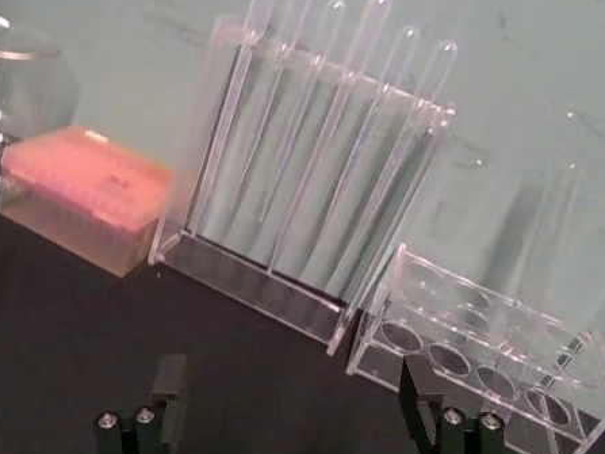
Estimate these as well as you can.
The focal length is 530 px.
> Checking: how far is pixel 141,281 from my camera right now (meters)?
0.378 m
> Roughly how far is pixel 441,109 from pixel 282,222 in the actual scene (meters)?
0.157 m
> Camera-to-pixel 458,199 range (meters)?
0.394 m
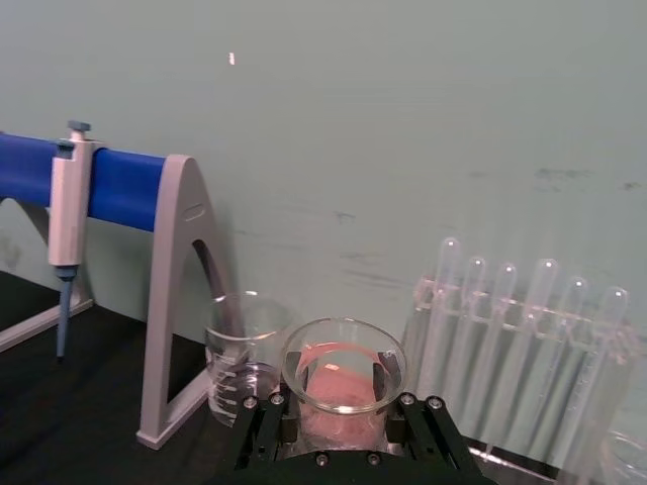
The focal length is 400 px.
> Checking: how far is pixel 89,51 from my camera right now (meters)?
0.467 m
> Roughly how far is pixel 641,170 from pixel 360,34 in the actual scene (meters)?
0.241 m
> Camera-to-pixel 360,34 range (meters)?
0.338 m
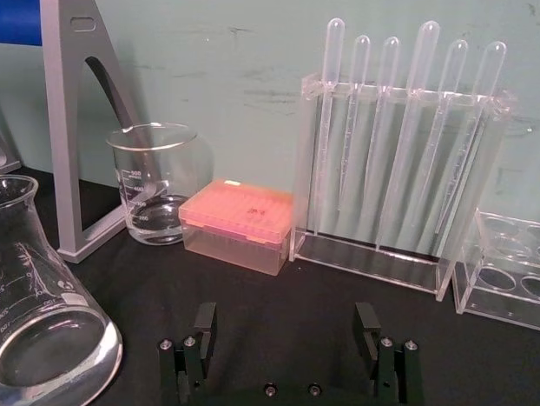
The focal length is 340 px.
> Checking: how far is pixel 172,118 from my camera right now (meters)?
0.423 m
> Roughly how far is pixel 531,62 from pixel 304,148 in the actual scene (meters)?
0.203 m
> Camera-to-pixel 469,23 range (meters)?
0.277 m
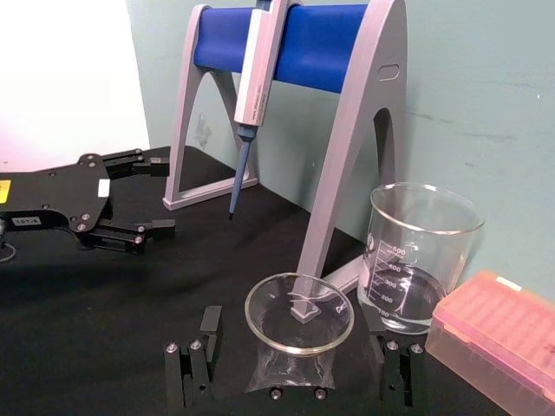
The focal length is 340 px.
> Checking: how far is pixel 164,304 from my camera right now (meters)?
0.341 m
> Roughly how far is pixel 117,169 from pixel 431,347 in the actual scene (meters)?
0.323 m
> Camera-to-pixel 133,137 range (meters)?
0.990 m
